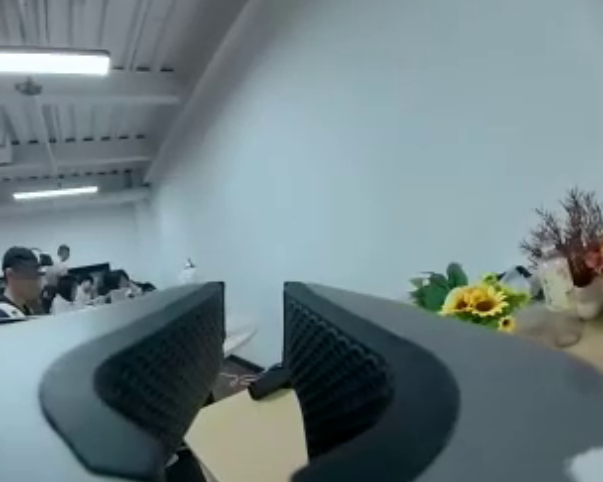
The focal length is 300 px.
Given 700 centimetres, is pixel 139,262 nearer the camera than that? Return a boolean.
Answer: True
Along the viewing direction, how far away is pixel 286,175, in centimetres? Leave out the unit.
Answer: 183.4
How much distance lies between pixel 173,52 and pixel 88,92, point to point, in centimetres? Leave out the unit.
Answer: 91.9
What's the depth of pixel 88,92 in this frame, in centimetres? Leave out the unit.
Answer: 209.1
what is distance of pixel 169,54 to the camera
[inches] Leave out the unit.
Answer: 90.5
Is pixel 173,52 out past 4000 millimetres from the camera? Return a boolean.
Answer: False
